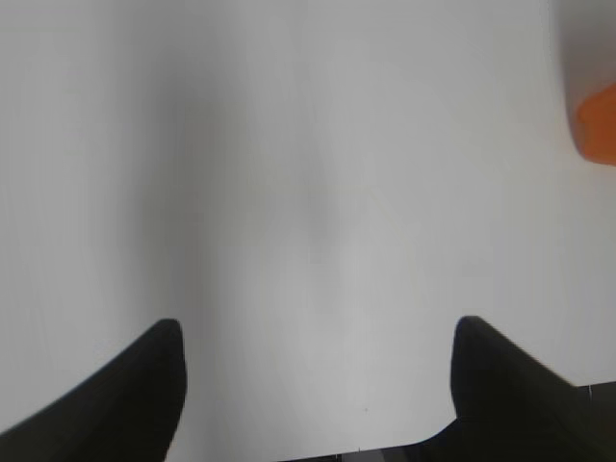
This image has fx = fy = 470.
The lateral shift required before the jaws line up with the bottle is 178mm right.
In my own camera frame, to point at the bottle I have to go up.
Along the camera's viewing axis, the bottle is 301mm out.
